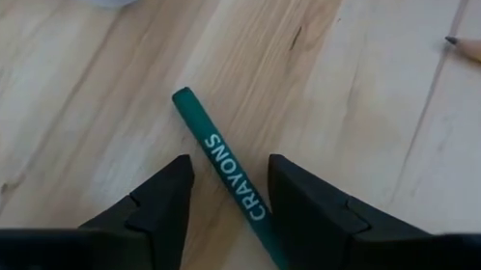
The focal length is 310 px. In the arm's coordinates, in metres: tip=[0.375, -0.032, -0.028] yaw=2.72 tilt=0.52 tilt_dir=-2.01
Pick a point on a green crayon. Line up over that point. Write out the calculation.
Green crayon: at (210, 138)
Going straight down, the gripper lands at: (231, 172)
Offset right in the image ≈ -0.008 m
Offset up in the image ≈ 0.010 m
Image right, in the arm's axes = (cos(yaw), sin(yaw)) = (cos(2.72), sin(2.72)) = (-0.912, 0.409)
Image up, in the arm's axes = (-sin(yaw), cos(yaw)) = (-0.409, -0.912)
Move = offset right · image right + offset up · image up = -0.008 · (-0.912, 0.409) + 0.010 · (-0.409, -0.912) = (0.003, -0.012) m
Target = tip + move = (0.375, -0.032) + (0.003, -0.012) = (0.378, -0.044) m
Length of the move = √(0.003² + (-0.012)²) = 0.012 m
Lined up already (within 0.02 m)? 0.012 < 0.02, so yes
